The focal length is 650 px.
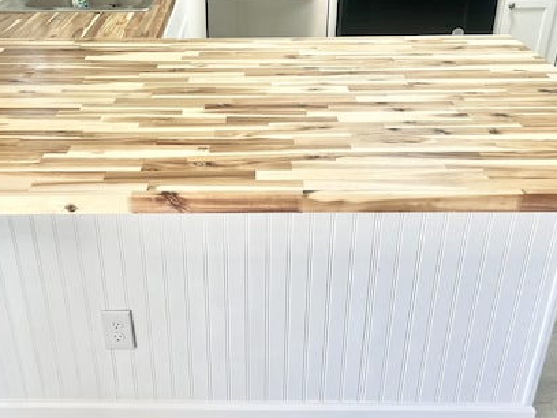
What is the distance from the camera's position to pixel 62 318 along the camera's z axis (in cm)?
157

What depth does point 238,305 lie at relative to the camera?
158cm

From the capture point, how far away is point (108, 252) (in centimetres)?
148

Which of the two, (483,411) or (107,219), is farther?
(483,411)

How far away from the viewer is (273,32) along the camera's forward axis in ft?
10.2

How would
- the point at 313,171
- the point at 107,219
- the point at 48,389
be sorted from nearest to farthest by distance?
the point at 313,171, the point at 107,219, the point at 48,389

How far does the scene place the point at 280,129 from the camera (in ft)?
4.01

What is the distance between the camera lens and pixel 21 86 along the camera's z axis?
1.42 metres

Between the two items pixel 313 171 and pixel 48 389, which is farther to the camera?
pixel 48 389

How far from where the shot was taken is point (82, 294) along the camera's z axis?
154 centimetres

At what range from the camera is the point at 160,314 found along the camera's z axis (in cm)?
158

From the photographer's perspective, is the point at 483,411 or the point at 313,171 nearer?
the point at 313,171

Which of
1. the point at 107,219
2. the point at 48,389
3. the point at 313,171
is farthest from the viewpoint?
the point at 48,389

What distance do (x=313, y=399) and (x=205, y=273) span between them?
0.49 metres

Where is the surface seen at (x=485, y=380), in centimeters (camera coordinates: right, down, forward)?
(53, 44, 174)

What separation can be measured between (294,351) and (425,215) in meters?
0.49

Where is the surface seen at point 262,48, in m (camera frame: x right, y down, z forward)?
(-0.04, -0.42, 1.70)

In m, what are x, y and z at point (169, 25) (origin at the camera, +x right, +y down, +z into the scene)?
(-0.39, -0.65, 2.26)

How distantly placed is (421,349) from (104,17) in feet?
4.39

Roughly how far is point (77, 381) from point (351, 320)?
74 cm

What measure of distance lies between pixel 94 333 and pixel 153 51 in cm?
74

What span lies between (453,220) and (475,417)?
62 cm

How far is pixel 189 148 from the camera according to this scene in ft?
3.74
